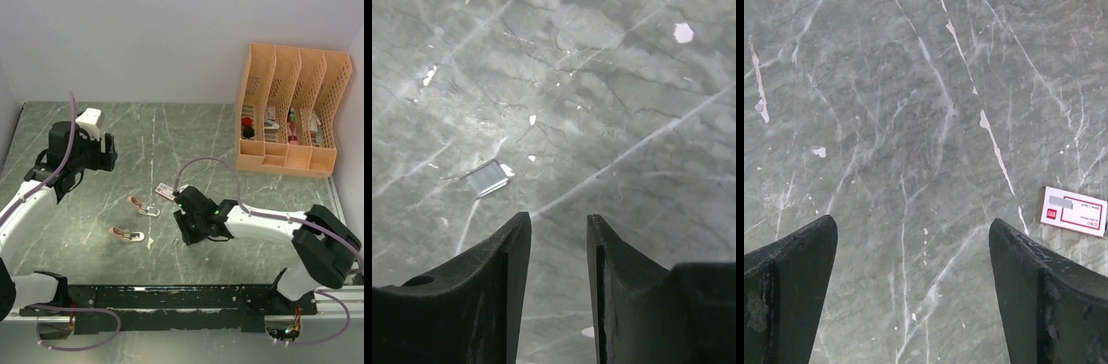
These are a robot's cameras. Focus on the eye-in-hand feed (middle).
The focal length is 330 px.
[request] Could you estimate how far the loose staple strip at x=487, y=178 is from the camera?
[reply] 16.0 centimeters
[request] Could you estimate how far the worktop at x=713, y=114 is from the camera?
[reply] 12.9 centimeters
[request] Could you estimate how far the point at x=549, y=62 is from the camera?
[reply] 13.3 centimeters
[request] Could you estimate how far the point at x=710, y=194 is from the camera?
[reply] 14.2 centimeters
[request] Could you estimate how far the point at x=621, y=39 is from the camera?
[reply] 12.5 centimeters
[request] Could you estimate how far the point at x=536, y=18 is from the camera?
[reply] 12.8 centimeters
